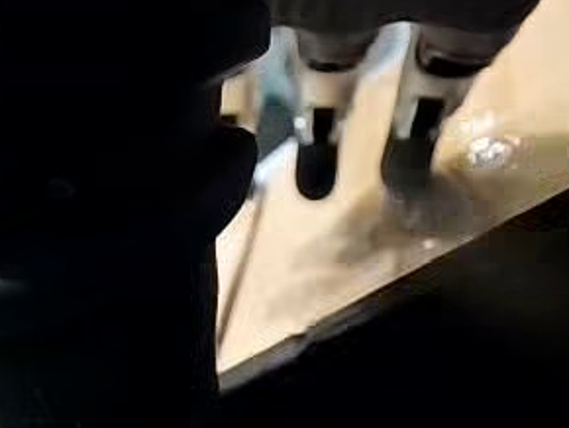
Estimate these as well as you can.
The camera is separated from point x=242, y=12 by 2.6 inches.
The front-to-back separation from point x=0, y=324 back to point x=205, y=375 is 0.8 inches.
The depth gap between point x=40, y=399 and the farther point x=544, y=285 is 1.4 inches.
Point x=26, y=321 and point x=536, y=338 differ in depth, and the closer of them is point x=26, y=321.
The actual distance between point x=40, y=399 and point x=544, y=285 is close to 3.3 inches.
